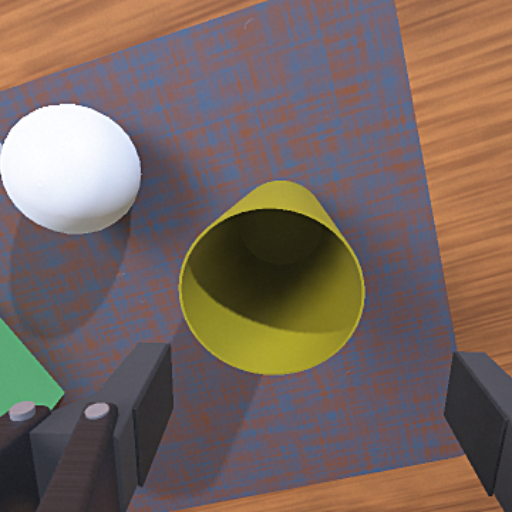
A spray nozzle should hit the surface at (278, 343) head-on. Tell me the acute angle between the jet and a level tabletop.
Roughly 5 deg.

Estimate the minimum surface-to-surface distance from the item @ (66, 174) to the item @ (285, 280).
Roughly 50 mm.

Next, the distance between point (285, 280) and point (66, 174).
Roughly 128 mm.

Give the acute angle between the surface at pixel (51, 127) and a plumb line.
Roughly 42 deg.

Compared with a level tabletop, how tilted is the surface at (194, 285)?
Roughly 85 deg.

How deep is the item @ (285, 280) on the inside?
Roughly 102 mm.

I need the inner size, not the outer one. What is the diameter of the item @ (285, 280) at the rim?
Roughly 72 mm.

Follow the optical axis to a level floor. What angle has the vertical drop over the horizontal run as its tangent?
Roughly 69 deg.

